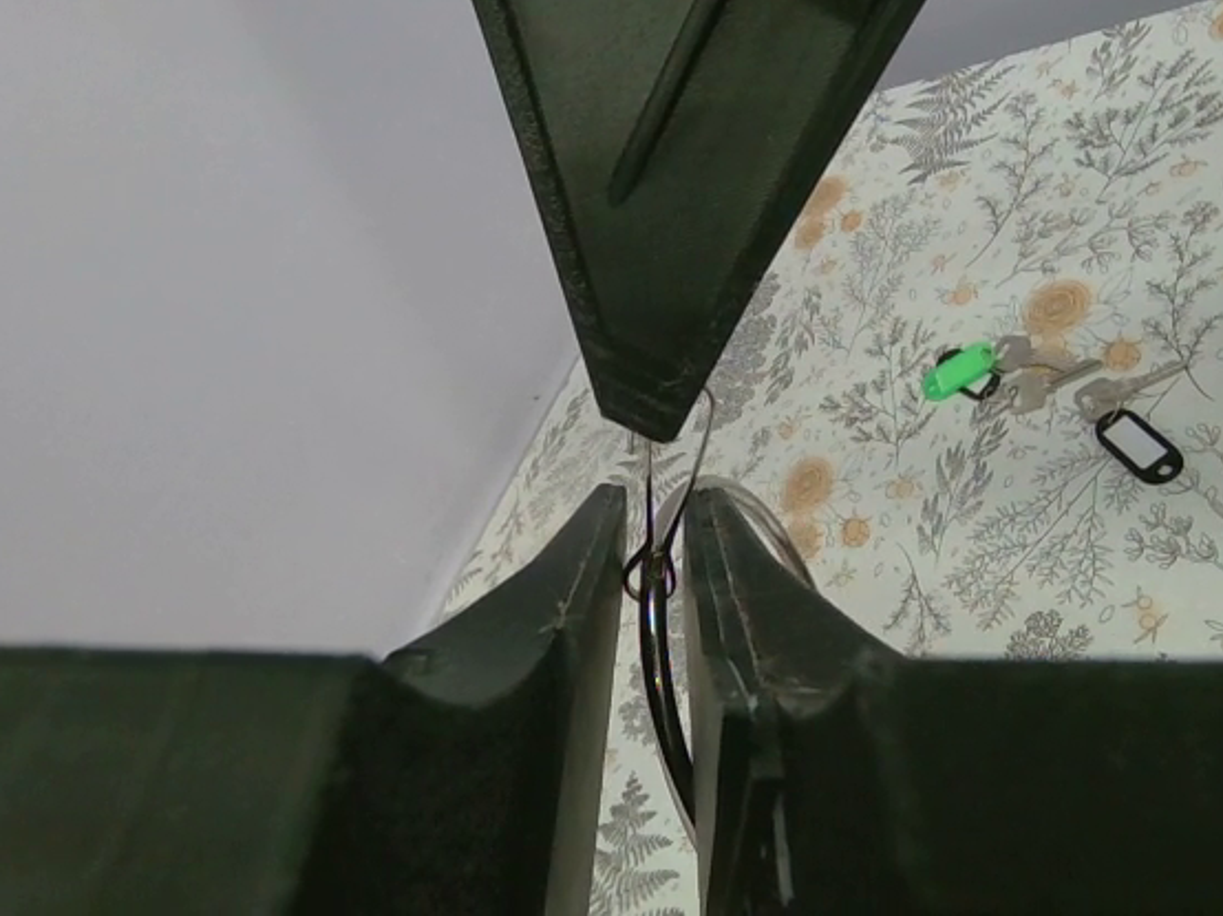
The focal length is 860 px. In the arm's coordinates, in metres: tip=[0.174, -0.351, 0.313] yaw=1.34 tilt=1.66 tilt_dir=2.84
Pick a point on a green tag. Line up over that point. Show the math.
Green tag: pixel (976, 363)
Spot straight below the gripper: (1149, 908)
Error right in the image: about 0.016 m, ignoring height (the point only appears left of the landing spot because of the viewpoint)
Error up in the image: about 0.282 m
Image right, in the arm's axes = (cos(yaw), sin(yaw)) = (cos(1.34), sin(1.34)) = (0.229, 0.973)
Image up, in the arm's axes = (-sin(yaw), cos(yaw)) = (-0.973, 0.229)
Move = error right * image right + error up * image up = 0.016 * (0.229, 0.973) + 0.282 * (-0.973, 0.229) = (-0.271, 0.080) m
New position = tip + move = (0.174, -0.351) + (-0.271, 0.080) = (-0.097, -0.271) m
Length of the move = sqrt((-0.271)^2 + 0.080^2) = 0.283 m
Lined up before moving (within 0.02 m)? 0.283 >= 0.02, so no
